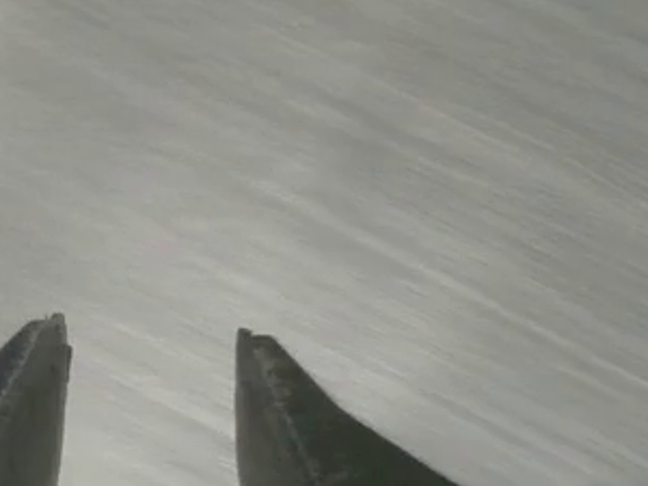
**Question:** distance from camera to point (122, 154)? (in centimeters) Tell me briefly.
**Answer:** Approximately 34.2 centimeters.

**Question:** What margin of depth does point (316, 130) have over point (7, 454)? (in centimeters) Answer in a sentence.
**Answer:** Point (316, 130) is 24.7 centimeters farther back.

**Question:** What depth would a depth sensor at the camera report for point (126, 70)? (in centimeters) Answer in a sentence.
**Answer:** It's 33.7 centimeters away.

**Question:** Tell me how far into the scene point (478, 331) sits, measured from the camera. (in centimeters) Tell me briefly.
**Answer:** Roughly 35.6 centimeters.

